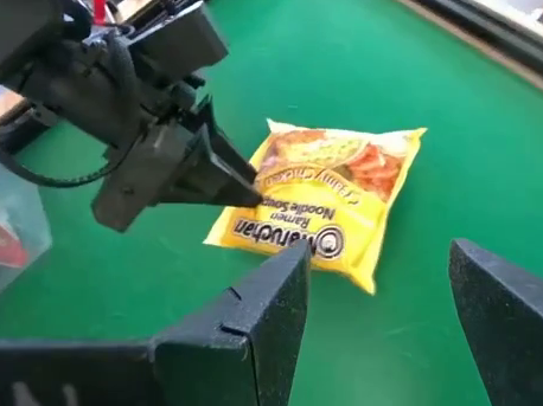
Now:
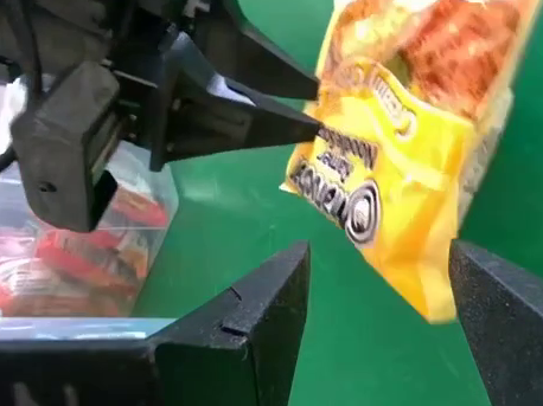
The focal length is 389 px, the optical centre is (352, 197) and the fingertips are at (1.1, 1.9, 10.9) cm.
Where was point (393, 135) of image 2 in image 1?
[347, 204]
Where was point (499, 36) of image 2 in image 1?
[394, 170]
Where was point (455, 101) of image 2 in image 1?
[380, 193]
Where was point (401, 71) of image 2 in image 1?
[345, 175]
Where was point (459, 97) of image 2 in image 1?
[381, 192]
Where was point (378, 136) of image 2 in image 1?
[335, 204]
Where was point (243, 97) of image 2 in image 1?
[226, 169]
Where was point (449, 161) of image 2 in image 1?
[377, 220]
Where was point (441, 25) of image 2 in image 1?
[371, 159]
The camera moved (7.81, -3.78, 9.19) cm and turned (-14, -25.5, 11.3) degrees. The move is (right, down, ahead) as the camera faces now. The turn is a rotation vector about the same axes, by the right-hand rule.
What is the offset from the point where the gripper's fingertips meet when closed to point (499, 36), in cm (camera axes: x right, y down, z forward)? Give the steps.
Same point in image 1: (394, 170)
Lens distortion: small
With the camera's turn undone = (394, 170) rotated by (14, 25.5, -11.3) degrees = (581, 27)
Parallax in x = 581 - 499 = 82 px
Pixels from centre = 581 - 352 = 229 px
Depth = (focal length * move right - pixels from centre * move ahead) / parallax = (389 * 7.81 - 229 * 9.19) / 82 = (3038.09 - 2104.51) / 82 = 933.58 / 82 = 11.4 cm
Right of the camera = (x - centre x) * depth / focal length = (499 - 352) * 11.4 / 389 = 4.3 cm
Down from the camera = (y - centre y) * depth / focal length = (36 - 197) * 11.4 / 389 = -4.7 cm
Offset = (right, down, depth) - fingertips = (4.3, -4.7, 11.4) - (1.1, 1.9, 10.9) = (3.2, -6.6, 0.5) cm
If I closed now, would that point be between the fingertips? no
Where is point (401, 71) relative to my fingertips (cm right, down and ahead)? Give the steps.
Same point in image 1: (345, 175)
Lens distortion: small
With the camera's turn undone = (345, 175) rotated by (14, 25.5, -11.3) degrees = (517, 51)
Parallax in x = 517 - 401 = 116 px
Pixels from centre = 517 - 352 = 165 px
Depth = (focal length * move right - pixels from centre * move ahead) / parallax = (389 * 7.81 - 165 * 9.19) / 116 = (3038.09 - 1516.35) / 116 = 1521.74 / 116 = 13.1 cm
Right of the camera = (x - centre x) * depth / focal length = (401 - 352) * 13.1 / 389 = 1.7 cm
Down from the camera = (y - centre y) * depth / focal length = (71 - 197) * 13.1 / 389 = -4.2 cm
Offset = (right, down, depth) - fingertips = (1.7, -4.2, 13.1) - (1.1, 1.9, 10.9) = (0.6, -6.1, 2.2) cm
If I closed now, would that point be between the fingertips? no
